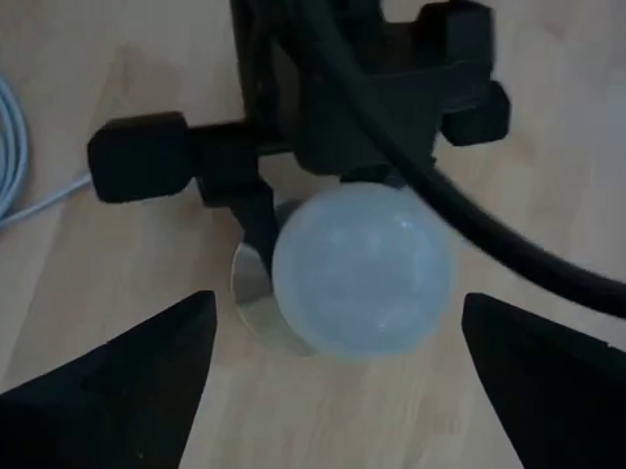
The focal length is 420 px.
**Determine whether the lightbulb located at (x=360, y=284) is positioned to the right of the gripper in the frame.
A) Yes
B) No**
A

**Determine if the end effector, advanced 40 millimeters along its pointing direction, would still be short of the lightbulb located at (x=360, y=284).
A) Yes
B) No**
B

